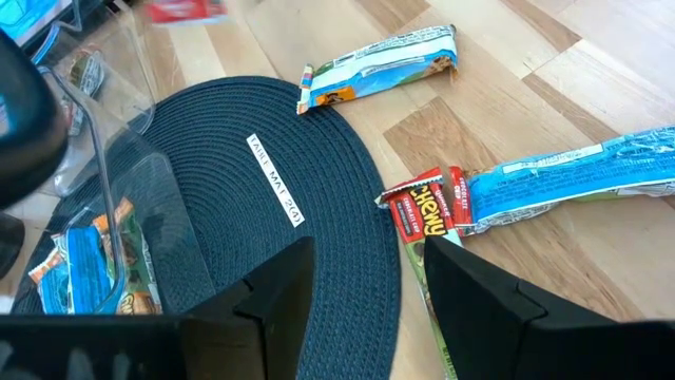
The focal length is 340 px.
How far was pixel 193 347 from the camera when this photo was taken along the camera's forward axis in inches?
1.48

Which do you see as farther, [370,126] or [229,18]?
[229,18]

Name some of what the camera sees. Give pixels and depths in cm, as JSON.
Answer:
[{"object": "pale silver-green bar", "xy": [379, 64], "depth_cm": 24.2}, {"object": "white label strip", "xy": [274, 181], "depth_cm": 26.3}]

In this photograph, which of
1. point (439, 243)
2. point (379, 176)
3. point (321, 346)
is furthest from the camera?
point (379, 176)

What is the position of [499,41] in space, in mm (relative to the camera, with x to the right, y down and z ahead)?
(110, -105, 235)

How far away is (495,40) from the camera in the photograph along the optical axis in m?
0.24

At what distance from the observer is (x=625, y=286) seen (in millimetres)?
161

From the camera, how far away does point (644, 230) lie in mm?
166

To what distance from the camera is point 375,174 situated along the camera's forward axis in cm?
23.1

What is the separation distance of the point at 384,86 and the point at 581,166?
137mm

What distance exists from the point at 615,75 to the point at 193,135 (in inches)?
12.74

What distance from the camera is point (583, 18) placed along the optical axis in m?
0.22

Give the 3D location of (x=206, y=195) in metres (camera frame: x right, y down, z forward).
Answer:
(-0.112, 0.002, 0.285)

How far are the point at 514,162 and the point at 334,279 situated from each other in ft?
0.41

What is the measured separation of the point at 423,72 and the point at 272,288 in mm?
209

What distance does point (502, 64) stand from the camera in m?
0.23

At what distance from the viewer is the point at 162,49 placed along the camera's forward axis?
0.40 meters

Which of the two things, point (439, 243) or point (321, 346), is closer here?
point (439, 243)
